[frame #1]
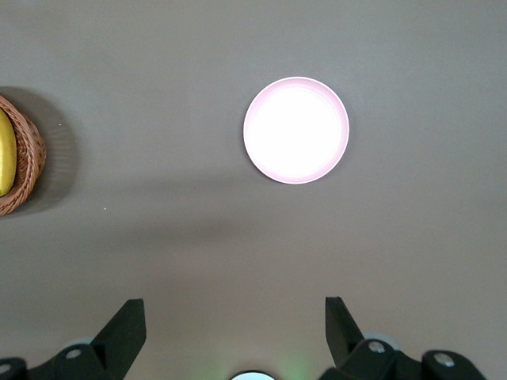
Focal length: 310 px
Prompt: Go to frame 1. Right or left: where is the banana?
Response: left

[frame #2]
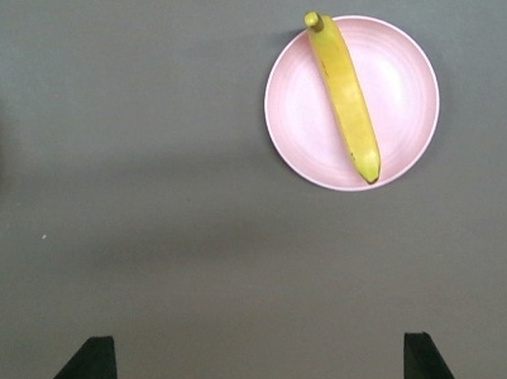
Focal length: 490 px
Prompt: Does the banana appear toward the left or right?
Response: right

